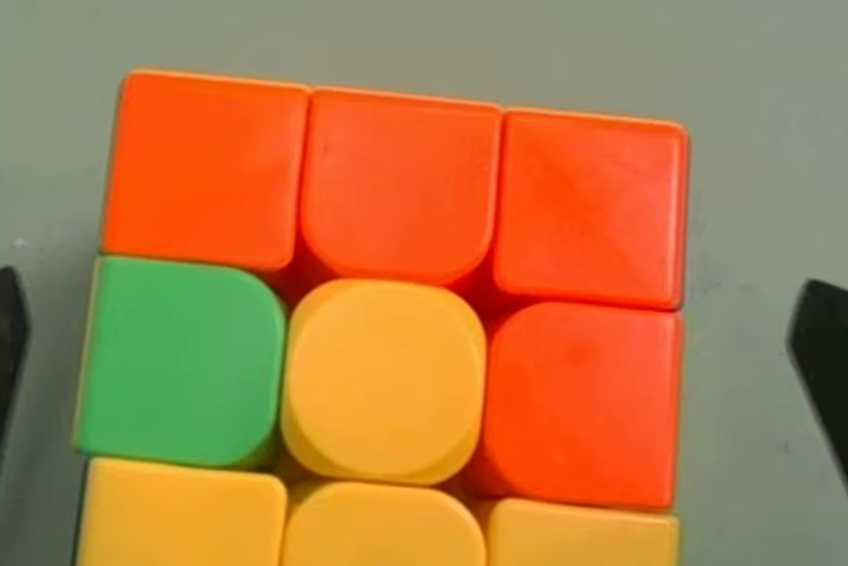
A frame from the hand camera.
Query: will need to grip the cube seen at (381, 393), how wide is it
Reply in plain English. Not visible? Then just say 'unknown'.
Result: The span of the cube seen at (381, 393) from edge to edge is 1.8 cm.
